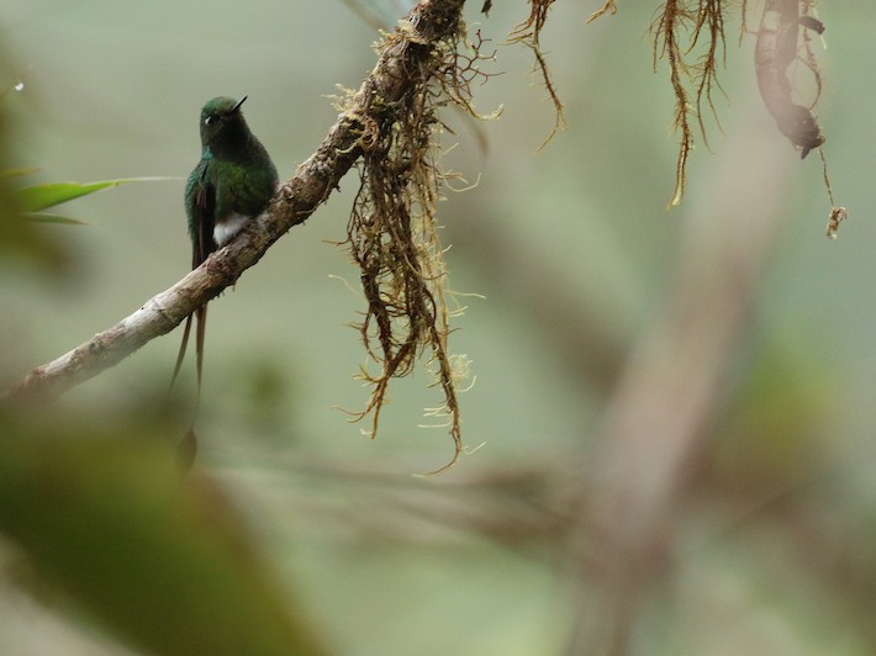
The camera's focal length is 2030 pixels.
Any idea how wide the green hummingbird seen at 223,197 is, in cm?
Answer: approximately 2.9 centimetres
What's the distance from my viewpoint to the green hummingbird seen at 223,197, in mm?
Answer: approximately 698 millimetres
